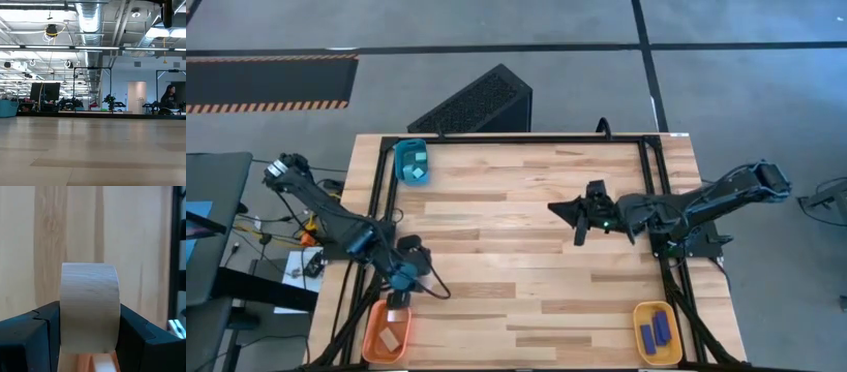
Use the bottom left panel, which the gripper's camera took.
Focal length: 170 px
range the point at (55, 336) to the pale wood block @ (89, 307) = 0.02 metres.
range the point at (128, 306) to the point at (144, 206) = 0.17 metres.
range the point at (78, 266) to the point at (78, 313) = 0.03 metres.
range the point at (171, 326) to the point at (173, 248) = 0.14 metres.
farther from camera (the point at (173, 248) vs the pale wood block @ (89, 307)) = The point at (173, 248).
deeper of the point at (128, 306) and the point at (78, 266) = The point at (128, 306).
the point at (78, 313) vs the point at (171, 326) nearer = The point at (78, 313).
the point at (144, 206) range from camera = 0.30 metres.
